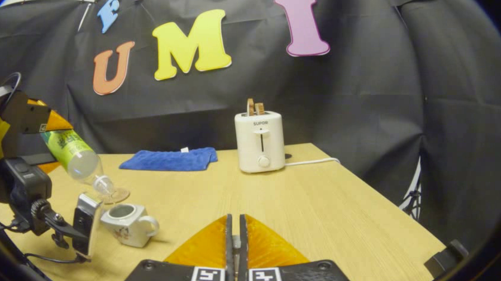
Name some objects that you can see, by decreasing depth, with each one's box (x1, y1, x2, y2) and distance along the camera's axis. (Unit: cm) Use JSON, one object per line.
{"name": "colorful foam letter", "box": [93, 41, 135, 95], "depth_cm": 81.7}
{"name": "colorful foam letter", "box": [152, 10, 231, 81], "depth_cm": 67.9}
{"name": "blue towel", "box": [120, 147, 218, 171], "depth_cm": 63.3}
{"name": "white toaster", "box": [234, 111, 285, 173], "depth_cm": 47.4}
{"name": "white mug", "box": [101, 203, 159, 248], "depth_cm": 18.8}

